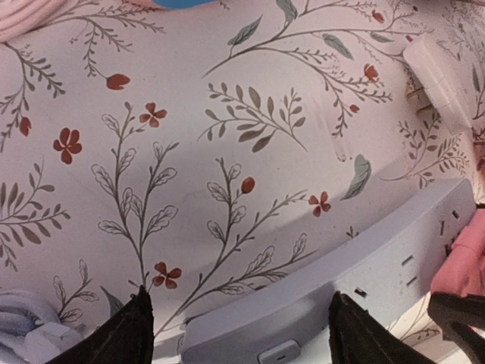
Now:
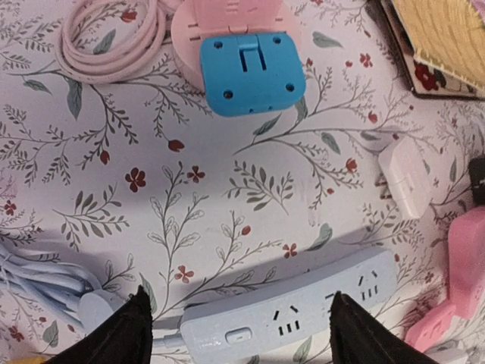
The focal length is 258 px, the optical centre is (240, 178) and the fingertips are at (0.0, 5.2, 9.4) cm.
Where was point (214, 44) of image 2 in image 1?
out of view
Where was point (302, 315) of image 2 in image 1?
[373, 298]
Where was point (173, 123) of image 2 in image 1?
[110, 54]
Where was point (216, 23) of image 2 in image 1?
out of view
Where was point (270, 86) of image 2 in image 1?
out of view
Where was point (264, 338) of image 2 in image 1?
[319, 350]
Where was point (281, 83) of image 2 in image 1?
out of view
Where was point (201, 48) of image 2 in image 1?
out of view
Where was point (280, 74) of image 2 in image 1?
out of view
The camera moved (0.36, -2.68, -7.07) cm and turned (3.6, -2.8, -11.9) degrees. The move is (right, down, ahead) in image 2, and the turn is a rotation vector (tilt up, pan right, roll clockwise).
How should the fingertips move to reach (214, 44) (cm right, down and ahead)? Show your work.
Same point in image 1: out of view, so can't triangulate
Estimated depth ≈ 15.1 cm
Right of the camera ≈ -1.7 cm
Down from the camera ≈ -8.7 cm
Offset = (right, down, depth) - fingertips = (-1.7, -8.7, 15.1) - (0.0, 5.2, 9.4) = (-1.7, -13.9, 5.7) cm
Between the fingers? no
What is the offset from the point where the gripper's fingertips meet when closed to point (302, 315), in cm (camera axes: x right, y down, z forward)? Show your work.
Same point in image 1: (373, 298)
Lens distortion: significant, but it mostly cancels in the depth
With the camera's turn undone = (373, 298) rotated by (-3.6, 2.8, 11.9) degrees = (363, 350)
Shift in x = 363 - 302 = 61 px
Pixels from centre = 363 - 240 = 123 px
Depth = (focal length × move right - pixels from centre × move ahead) / shift = (258 × 0.36 - 123 × (-7.07)) / 61 = (92.88 - (-869.61)) / 61 = 962.49 / 61 = 15.8 cm
Right of the camera ≈ 4.3 cm
Down from the camera ≈ 9.4 cm
Offset = (right, down, depth) - fingertips = (4.3, 9.4, 15.8) - (0.0, 5.2, 9.4) = (4.3, 4.2, 6.4) cm
Between the fingers? no
